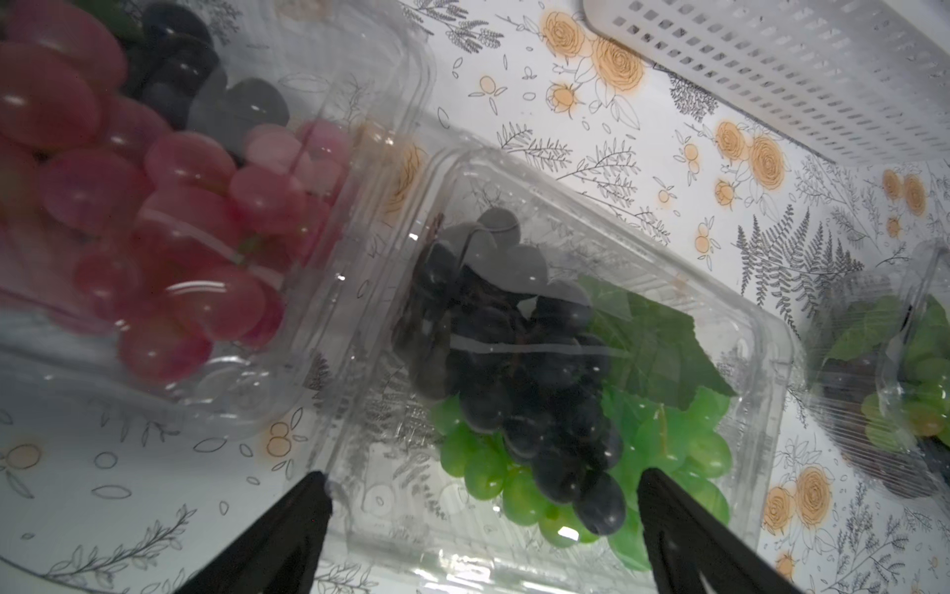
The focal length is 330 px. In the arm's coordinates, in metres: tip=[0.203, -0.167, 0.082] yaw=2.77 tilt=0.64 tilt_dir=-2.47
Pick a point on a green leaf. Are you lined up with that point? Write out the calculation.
Green leaf: at (872, 328)
Spot straight below the gripper: (428, 416)
Offset right in the image ≈ 0.294 m
Offset up in the image ≈ 0.037 m
Image right, in the arm's axes = (cos(yaw), sin(yaw)) = (cos(2.77), sin(2.77)) = (-0.932, 0.363)
Image up, in the arm's axes = (-sin(yaw), cos(yaw)) = (-0.363, -0.932)
Move = offset right × image right + offset up × image up = 0.294 × (-0.932, 0.363) + 0.037 × (-0.363, -0.932) = (-0.287, 0.072) m
Target = tip + move = (0.203, -0.167) + (-0.287, 0.072) = (-0.084, -0.095) m
Length of the move = √((-0.287)² + 0.072²) = 0.296 m
Lined up (within 0.02 m)? 0.296 ≥ 0.02, so no
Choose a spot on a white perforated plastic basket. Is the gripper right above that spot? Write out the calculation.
White perforated plastic basket: at (832, 69)
Spot straight below the gripper: (428, 416)
Offset right in the image ≈ 0.210 m
Offset up in the image ≈ 0.173 m
Image right, in the arm's axes = (cos(yaw), sin(yaw)) = (cos(2.77), sin(2.77)) = (-0.932, 0.363)
Image up, in the arm's axes = (-sin(yaw), cos(yaw)) = (-0.363, -0.932)
Move = offset right × image right + offset up × image up = 0.210 × (-0.932, 0.363) + 0.173 × (-0.363, -0.932) = (-0.259, -0.085) m
Target = tip + move = (0.203, -0.167) + (-0.259, -0.085) = (-0.056, -0.252) m
Length of the move = √((-0.259)² + (-0.085)²) = 0.273 m
Lined up (within 0.02 m)? 0.273 ≥ 0.02, so no
